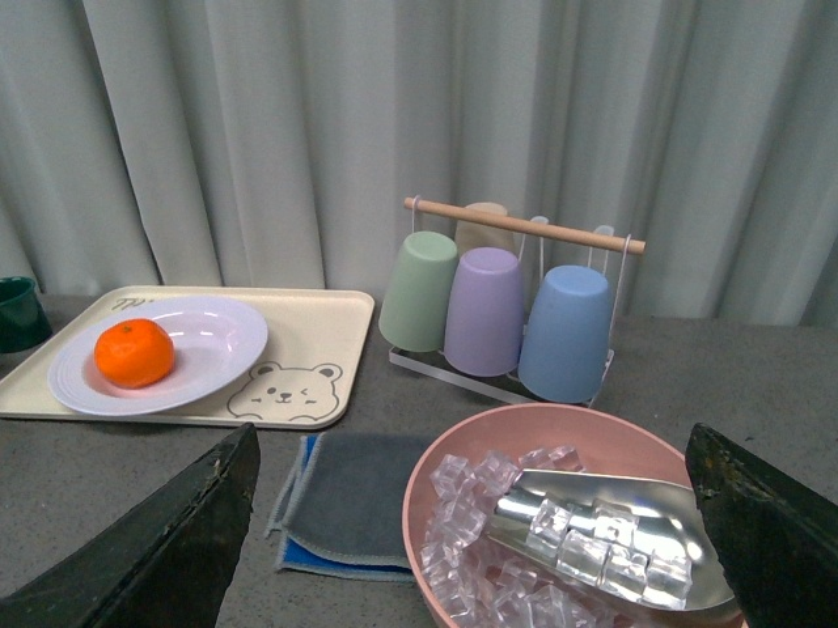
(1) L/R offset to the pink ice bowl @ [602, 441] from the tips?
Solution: Right by 5.0 in
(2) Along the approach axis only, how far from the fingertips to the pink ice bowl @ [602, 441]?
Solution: 8.4 in
